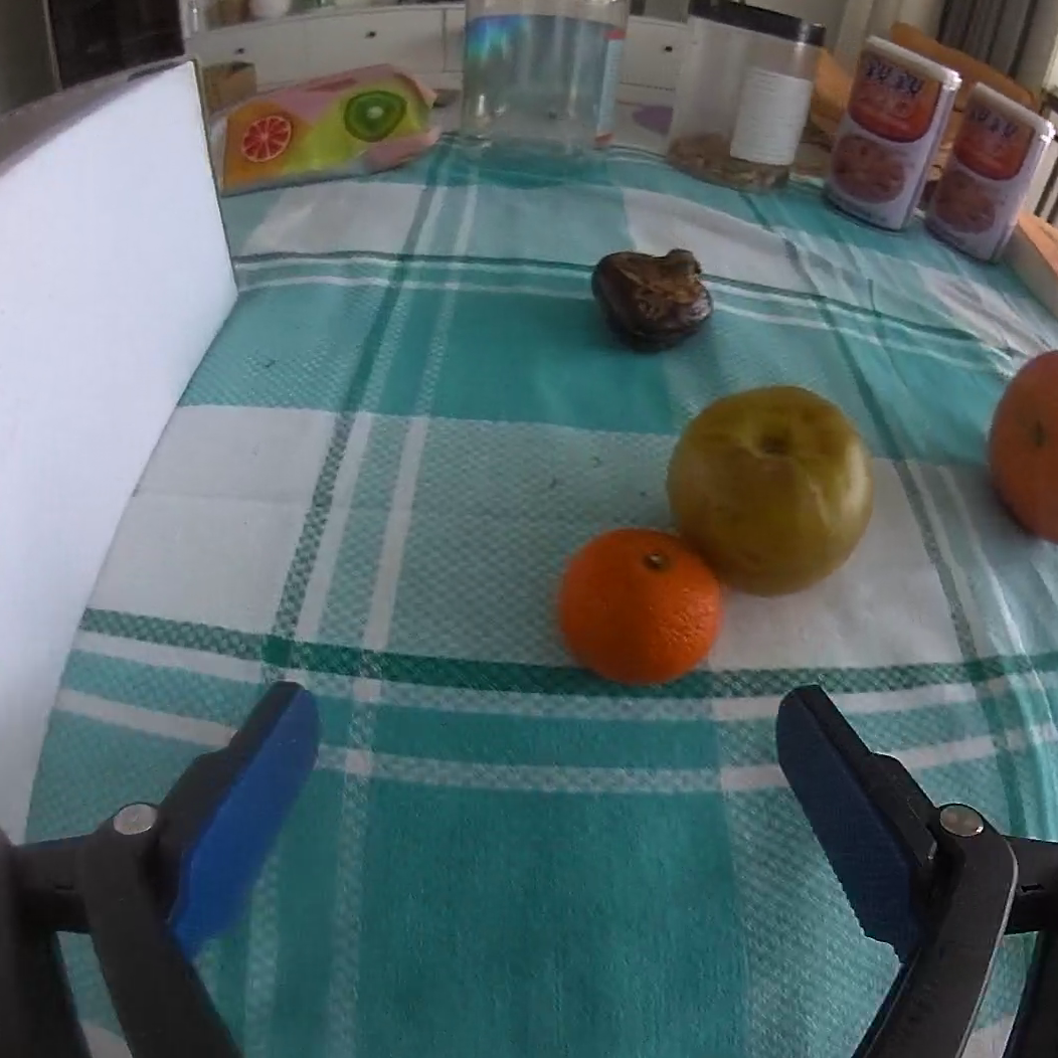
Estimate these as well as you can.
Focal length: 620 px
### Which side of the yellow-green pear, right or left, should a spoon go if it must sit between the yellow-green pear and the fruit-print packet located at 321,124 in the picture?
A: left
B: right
A: left

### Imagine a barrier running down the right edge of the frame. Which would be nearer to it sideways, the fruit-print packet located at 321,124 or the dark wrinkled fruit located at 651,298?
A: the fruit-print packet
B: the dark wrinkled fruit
B: the dark wrinkled fruit

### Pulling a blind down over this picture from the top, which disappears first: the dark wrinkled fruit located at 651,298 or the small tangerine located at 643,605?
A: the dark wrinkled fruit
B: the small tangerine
A: the dark wrinkled fruit

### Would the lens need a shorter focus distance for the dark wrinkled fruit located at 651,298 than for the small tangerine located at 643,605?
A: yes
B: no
B: no

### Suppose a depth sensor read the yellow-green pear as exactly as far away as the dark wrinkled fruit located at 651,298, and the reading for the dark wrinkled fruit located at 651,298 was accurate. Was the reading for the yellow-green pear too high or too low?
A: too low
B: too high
B: too high

